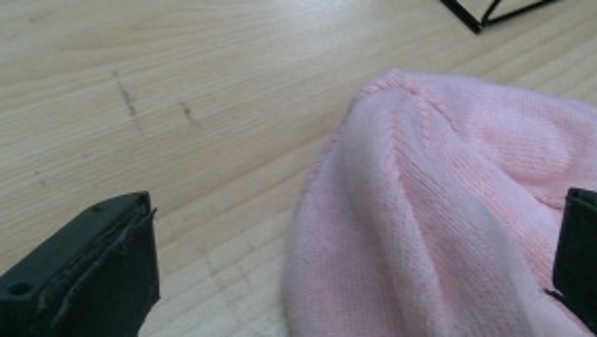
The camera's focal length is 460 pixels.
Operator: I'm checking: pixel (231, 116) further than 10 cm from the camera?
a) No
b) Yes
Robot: b
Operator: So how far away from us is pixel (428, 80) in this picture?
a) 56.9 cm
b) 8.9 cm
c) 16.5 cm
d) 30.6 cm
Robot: c
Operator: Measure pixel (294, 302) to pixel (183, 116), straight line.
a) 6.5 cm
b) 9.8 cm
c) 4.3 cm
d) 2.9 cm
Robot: b
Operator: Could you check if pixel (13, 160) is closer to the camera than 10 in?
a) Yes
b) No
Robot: a
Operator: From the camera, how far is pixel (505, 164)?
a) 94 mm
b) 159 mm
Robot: b
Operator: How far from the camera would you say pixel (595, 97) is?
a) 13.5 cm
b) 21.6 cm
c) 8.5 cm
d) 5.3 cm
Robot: b
